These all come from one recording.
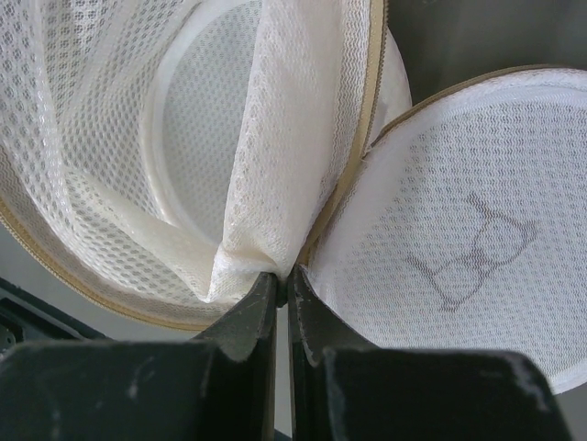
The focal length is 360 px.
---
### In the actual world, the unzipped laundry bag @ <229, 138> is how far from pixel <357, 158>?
Roughly 9.0 centimeters

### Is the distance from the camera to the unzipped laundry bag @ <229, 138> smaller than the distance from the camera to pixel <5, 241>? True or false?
True

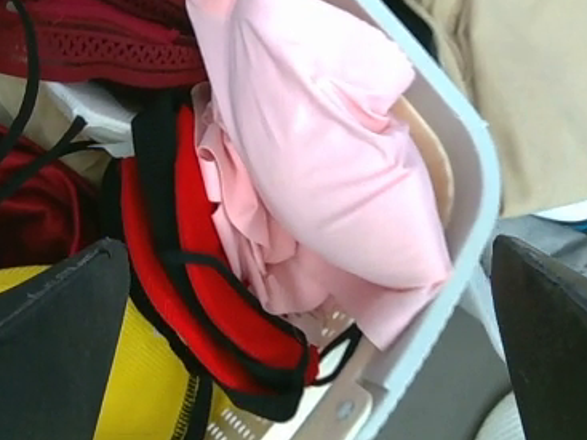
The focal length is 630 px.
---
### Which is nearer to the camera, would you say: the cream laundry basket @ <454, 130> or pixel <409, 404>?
The cream laundry basket @ <454, 130>

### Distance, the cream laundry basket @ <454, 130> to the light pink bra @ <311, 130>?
Roughly 7.1 centimeters

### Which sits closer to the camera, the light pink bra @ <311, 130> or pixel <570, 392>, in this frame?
Pixel <570, 392>

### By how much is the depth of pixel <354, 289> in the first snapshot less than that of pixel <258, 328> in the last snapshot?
8.7 centimeters

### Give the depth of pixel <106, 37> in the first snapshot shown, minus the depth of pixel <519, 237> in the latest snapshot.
-26.1 centimeters

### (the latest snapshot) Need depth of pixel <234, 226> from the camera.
Roughly 29.7 centimeters

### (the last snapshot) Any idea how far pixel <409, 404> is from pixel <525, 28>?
Roughly 26.7 centimeters

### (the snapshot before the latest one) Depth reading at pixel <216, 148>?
Roughly 21.3 centimeters

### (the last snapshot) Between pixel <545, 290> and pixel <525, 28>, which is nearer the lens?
Pixel <545, 290>

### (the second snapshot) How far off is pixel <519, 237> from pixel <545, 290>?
Roughly 33.3 centimeters

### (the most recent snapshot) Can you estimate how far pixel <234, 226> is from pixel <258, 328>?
Roughly 5.0 centimeters

